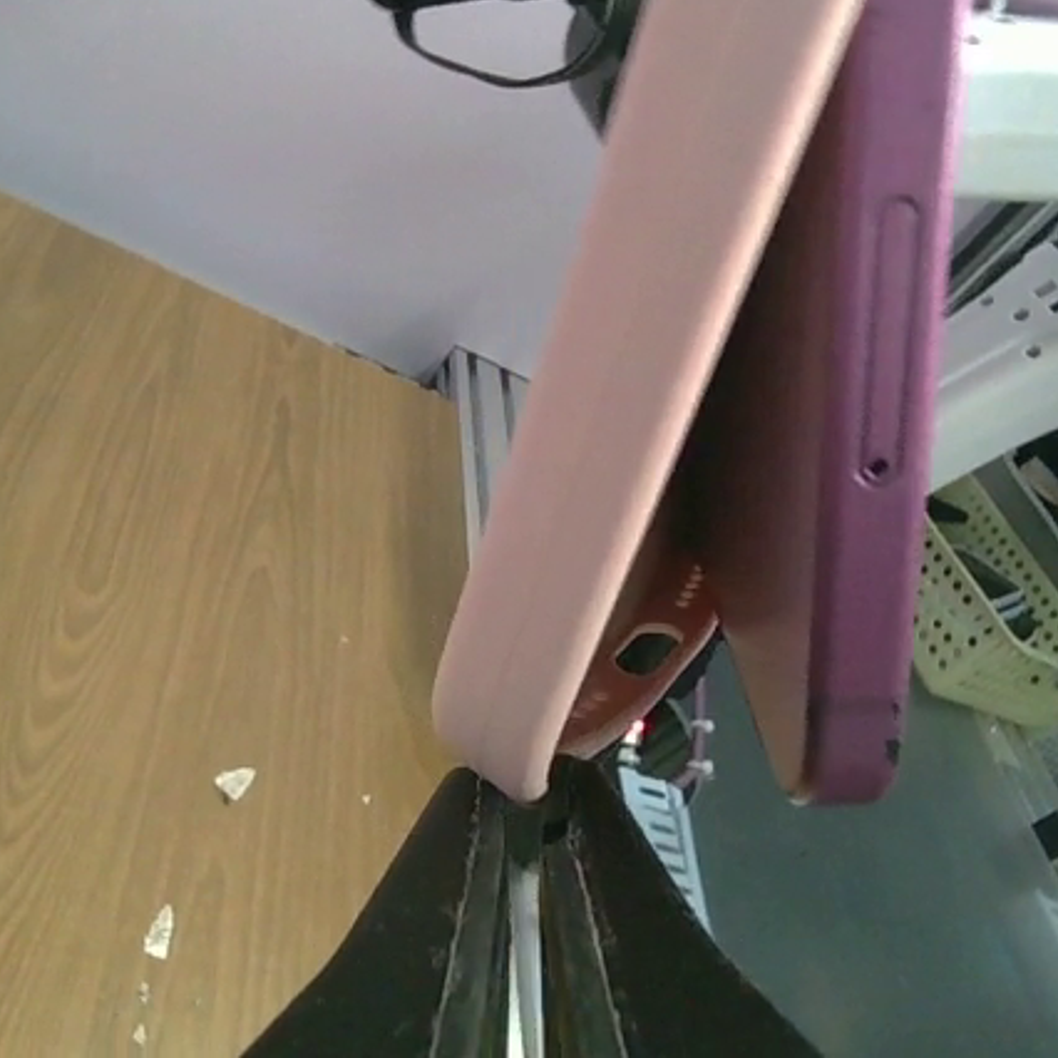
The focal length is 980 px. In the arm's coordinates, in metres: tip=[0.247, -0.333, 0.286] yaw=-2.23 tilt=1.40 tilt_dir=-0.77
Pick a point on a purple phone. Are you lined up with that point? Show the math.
Purple phone: at (805, 468)
Going straight down, the gripper lands at: (520, 821)
Offset right in the image ~ -0.004 m
Offset up in the image ~ 0.001 m
Image right, in the arm's axes = (cos(yaw), sin(yaw)) = (cos(-2.23), sin(-2.23)) = (-0.612, -0.790)
Image up, in the arm's axes = (-sin(yaw), cos(yaw)) = (0.790, -0.612)
Move = offset right * image right + offset up * image up = -0.004 * (-0.612, -0.790) + 0.001 * (0.790, -0.612) = (0.003, 0.003) m
Goal = tip + move = (0.247, -0.333) + (0.003, 0.003) = (0.250, -0.330) m
Distance to move = sqrt(0.003**2 + 0.003**2) = 0.004 m
Lined up (within 0.02 m)? 0.004 < 0.02, so yes
